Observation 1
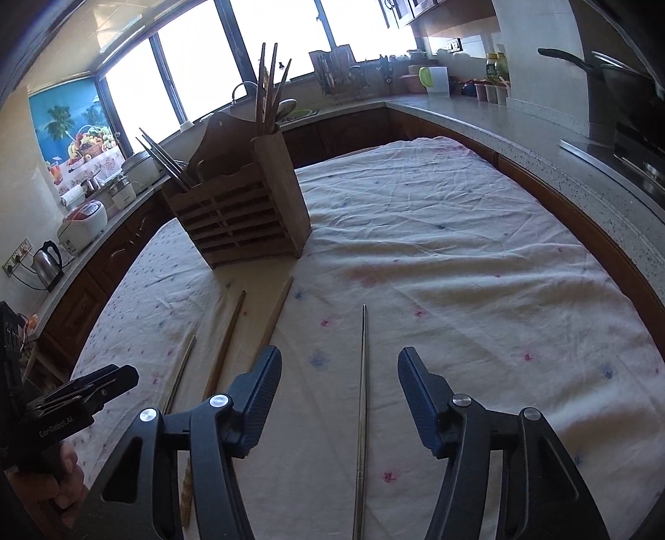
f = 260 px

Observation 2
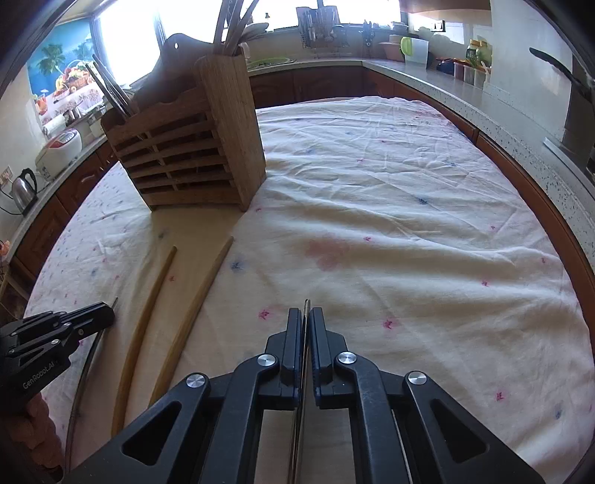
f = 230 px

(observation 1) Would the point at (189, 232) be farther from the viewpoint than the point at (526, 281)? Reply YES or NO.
YES
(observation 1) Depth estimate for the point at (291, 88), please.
Somewhere near 52.0 inches.
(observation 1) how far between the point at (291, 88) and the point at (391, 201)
63.3 inches
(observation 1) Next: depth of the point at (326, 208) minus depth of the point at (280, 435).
by 8.1 inches
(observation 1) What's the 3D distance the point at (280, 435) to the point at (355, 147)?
I get 51.4 inches.
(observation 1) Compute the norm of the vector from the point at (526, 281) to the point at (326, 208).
Just about 10.7 inches.
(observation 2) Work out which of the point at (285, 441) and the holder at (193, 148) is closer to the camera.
Looks like the point at (285, 441).
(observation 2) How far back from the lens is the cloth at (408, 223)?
6.5 inches from the camera.
